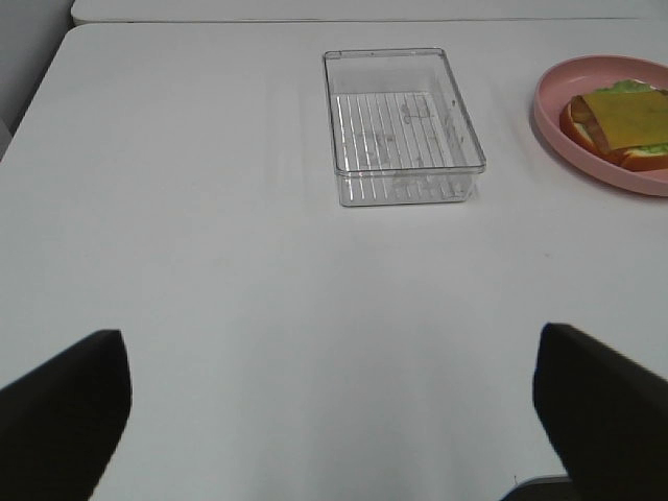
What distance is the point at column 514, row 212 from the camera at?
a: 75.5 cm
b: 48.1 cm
b
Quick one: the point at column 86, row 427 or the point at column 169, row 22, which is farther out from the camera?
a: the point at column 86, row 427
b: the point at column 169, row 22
b
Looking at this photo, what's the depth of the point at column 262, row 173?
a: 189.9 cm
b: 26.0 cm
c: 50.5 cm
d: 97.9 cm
c
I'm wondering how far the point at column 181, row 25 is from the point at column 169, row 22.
1.7 cm
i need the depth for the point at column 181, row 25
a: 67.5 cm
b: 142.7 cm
a
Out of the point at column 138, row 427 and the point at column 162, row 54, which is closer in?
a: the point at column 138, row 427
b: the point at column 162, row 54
a
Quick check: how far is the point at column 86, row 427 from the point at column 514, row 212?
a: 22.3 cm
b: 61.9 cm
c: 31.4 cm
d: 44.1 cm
d
